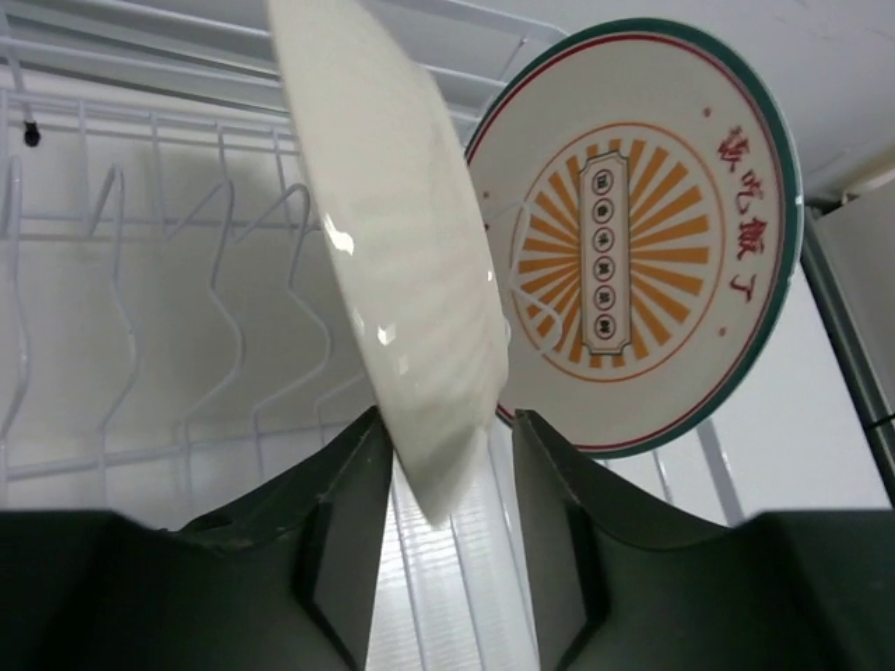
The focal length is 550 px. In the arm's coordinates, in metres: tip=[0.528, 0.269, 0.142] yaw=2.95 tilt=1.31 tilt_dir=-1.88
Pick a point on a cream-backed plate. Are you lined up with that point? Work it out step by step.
Cream-backed plate: pixel (386, 171)
Spot straight below the gripper: (447, 422)
Error right in the image ≈ -0.031 m
Error up in the image ≈ 0.048 m
Image right, in the arm's axes = (cos(yaw), sin(yaw)) = (cos(2.95), sin(2.95)) = (-0.982, 0.190)
Image up, in the arm's axes = (-sin(yaw), cos(yaw)) = (-0.190, -0.982)
Move = error right × image right + error up × image up = -0.031 × (-0.982, 0.190) + 0.048 × (-0.190, -0.982) = (0.021, -0.053) m
New position = tip + move = (0.528, 0.269) + (0.021, -0.053) = (0.549, 0.216) m
Distance to move = √(0.021² + (-0.053)²) = 0.057 m
Lined up (within 0.02 m)? 0.057 ≥ 0.02, so no
